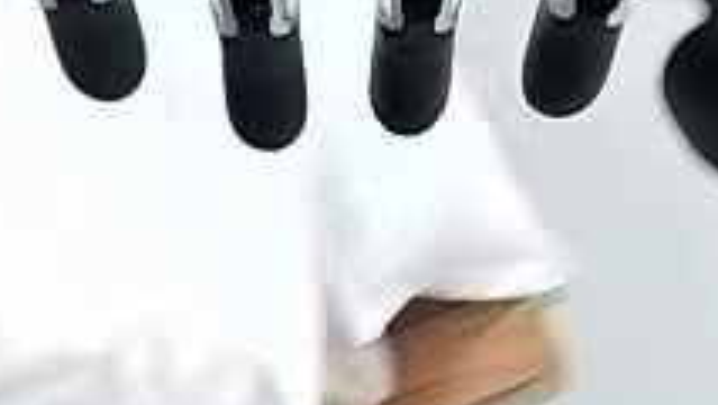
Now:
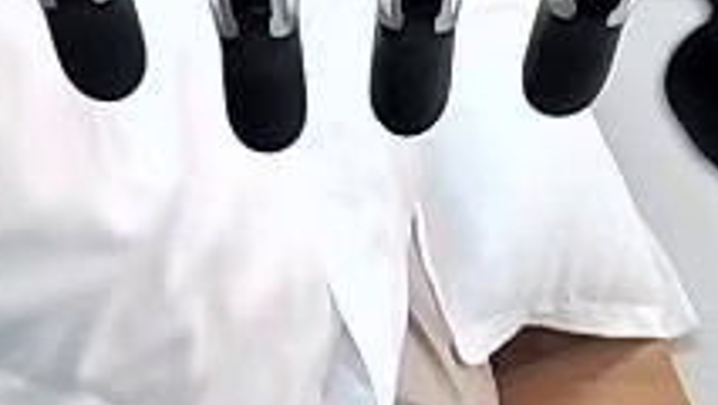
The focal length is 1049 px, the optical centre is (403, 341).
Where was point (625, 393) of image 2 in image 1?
[506, 347]
